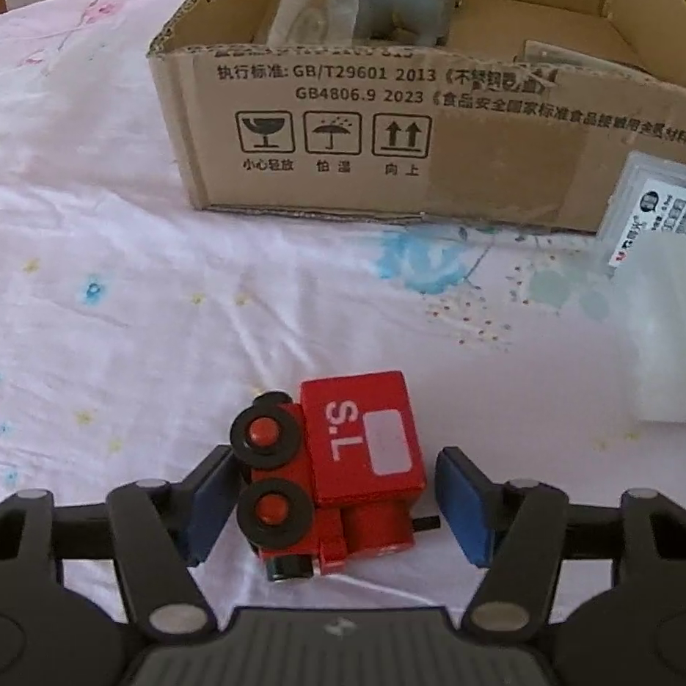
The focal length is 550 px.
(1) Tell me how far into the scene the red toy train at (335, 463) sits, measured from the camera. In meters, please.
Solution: Measured from the camera, the red toy train at (335, 463) is 0.130 meters away.
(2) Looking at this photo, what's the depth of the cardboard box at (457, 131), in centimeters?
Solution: The cardboard box at (457, 131) lies at roughly 17.6 centimeters from the camera.
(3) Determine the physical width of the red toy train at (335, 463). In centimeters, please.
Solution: The true width of the red toy train at (335, 463) is 4.5 centimeters.
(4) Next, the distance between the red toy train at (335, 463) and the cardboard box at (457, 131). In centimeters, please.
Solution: A string stretched from the red toy train at (335, 463) to the cardboard box at (457, 131) would measure 11.8 centimeters.
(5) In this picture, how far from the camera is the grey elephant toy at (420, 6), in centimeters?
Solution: The grey elephant toy at (420, 6) sits 24.4 centimeters from the camera.
